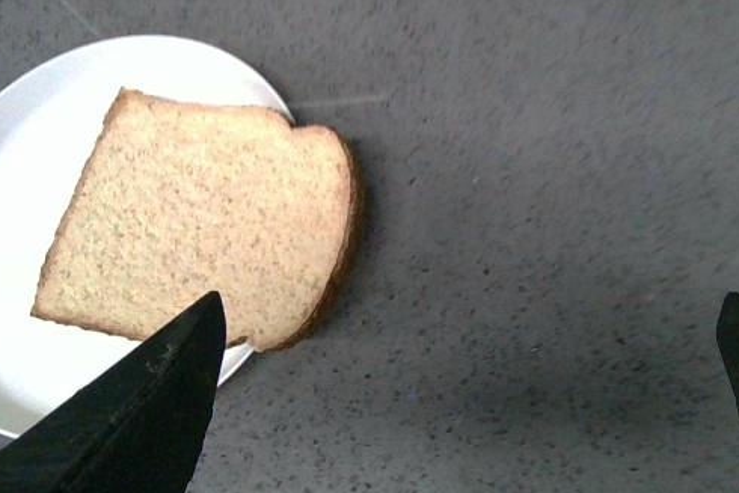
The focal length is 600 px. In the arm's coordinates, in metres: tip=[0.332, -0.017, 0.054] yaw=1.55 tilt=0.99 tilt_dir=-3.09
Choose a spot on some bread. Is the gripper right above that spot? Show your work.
Bread: at (201, 198)
Spot straight below the gripper: (465, 404)
Gap right in the picture ≈ -0.109 m
Gap up in the picture ≈ 0.077 m
Picture right, in the arm's axes = (cos(yaw), sin(yaw)) = (cos(1.55), sin(1.55)) = (0.021, 1.000)
Picture up, in the arm's axes = (-sin(yaw), cos(yaw)) = (-1.000, 0.021)
Move = gap right * picture right + gap up * picture up = -0.109 * (0.021, 1.000) + 0.077 * (-1.000, 0.021) = (-0.079, -0.107) m
New position = tip + move = (0.332, -0.017) + (-0.079, -0.107) = (0.253, -0.124) m
Distance to move = sqrt((-0.079)^2 + (-0.107)^2) = 0.133 m
Lined up (within 0.02 m)? 0.133 >= 0.02, so no
